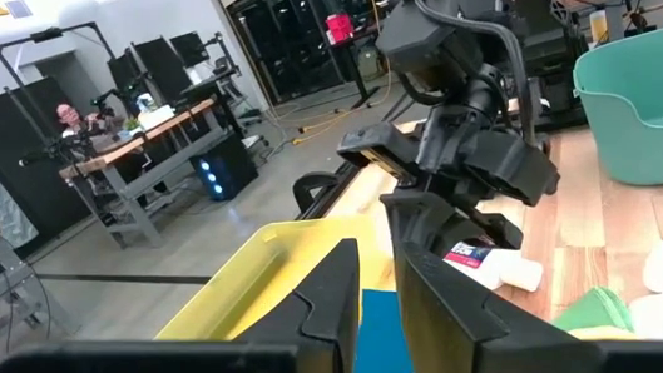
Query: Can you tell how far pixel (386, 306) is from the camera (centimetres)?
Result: approx. 34.6 centimetres
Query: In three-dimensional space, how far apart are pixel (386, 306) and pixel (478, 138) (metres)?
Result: approx. 0.159 metres
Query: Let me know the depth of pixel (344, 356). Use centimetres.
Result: approx. 6.5 centimetres
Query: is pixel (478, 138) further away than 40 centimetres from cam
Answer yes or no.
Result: no
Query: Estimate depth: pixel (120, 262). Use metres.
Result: approx. 3.407 metres
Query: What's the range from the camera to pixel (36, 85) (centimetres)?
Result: approx. 365.8 centimetres
